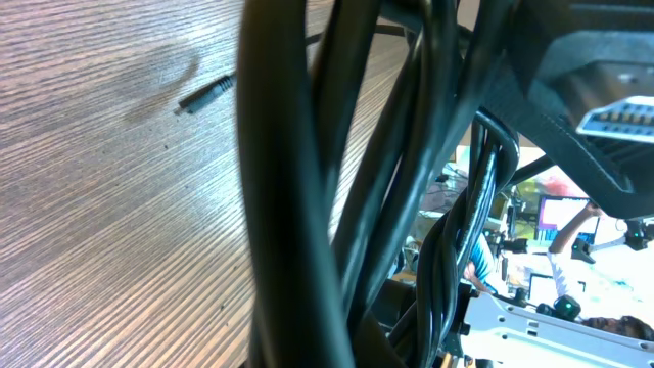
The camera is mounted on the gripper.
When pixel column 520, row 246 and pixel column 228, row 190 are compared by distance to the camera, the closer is pixel column 228, row 190.
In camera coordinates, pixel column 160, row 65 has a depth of 223 millimeters.
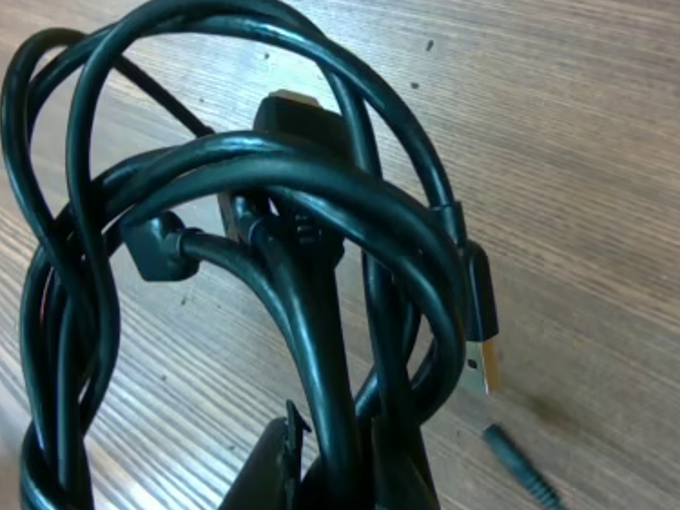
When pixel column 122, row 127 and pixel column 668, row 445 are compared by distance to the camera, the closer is pixel column 668, row 445.
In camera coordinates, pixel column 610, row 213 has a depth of 279 millimeters.
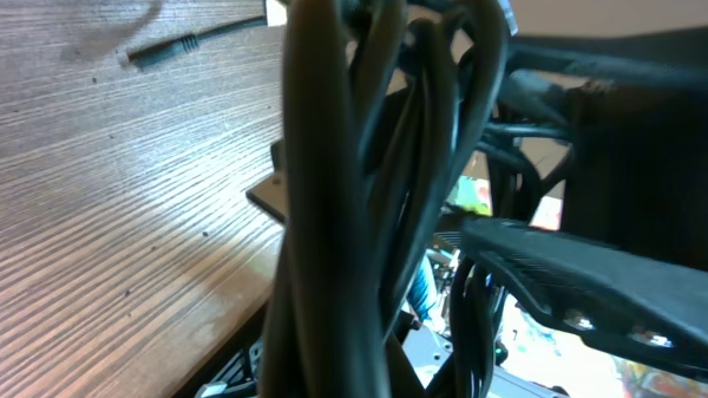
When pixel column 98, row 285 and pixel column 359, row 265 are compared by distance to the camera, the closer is pixel column 359, row 265.
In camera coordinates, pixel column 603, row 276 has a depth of 91 millimeters.
